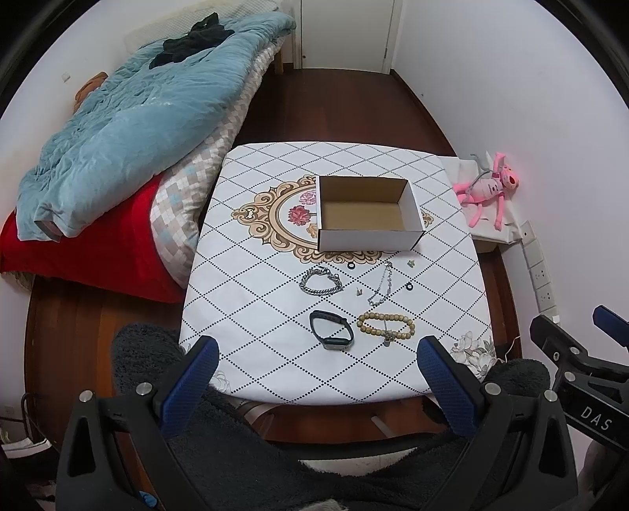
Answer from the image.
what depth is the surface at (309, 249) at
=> Somewhere near 43.4 cm.
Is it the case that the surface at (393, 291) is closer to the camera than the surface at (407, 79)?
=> yes
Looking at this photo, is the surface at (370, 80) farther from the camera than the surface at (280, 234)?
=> yes
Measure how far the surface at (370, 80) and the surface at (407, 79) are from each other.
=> My estimate is 33.9 cm.
